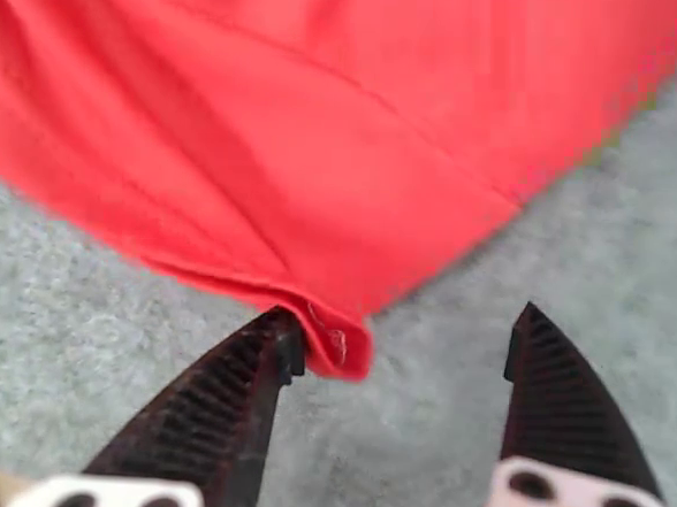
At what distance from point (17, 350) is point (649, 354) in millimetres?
194

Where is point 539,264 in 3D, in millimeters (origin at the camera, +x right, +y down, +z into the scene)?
(60, 3, 156)

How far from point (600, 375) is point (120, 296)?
0.498 ft

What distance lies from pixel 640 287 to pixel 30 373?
0.605ft

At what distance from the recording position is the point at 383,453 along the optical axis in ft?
0.574

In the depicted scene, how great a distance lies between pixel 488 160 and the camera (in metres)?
0.137

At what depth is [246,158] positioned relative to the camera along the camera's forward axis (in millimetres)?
133

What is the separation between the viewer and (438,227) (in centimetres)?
14.2

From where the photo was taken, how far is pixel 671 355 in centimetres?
17.3

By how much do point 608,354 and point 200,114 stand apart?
0.144 metres

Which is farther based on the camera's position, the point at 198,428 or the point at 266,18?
the point at 266,18

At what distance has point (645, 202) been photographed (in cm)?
15.2

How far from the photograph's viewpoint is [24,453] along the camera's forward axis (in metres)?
0.161

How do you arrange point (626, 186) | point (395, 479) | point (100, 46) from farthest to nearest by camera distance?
point (395, 479) > point (626, 186) > point (100, 46)

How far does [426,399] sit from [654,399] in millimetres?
80

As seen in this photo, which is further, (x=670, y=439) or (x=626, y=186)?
(x=670, y=439)

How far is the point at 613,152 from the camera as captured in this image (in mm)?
146

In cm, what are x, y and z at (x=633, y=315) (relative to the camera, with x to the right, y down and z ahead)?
(9.3, 2.0, 16.6)

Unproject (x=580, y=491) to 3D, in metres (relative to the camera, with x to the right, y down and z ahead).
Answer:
(0.033, 0.033, 0.073)

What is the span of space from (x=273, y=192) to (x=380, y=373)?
67mm

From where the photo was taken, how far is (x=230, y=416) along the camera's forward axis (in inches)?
3.69

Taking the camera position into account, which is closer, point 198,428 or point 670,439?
point 198,428

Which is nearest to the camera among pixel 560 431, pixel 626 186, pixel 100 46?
pixel 560 431
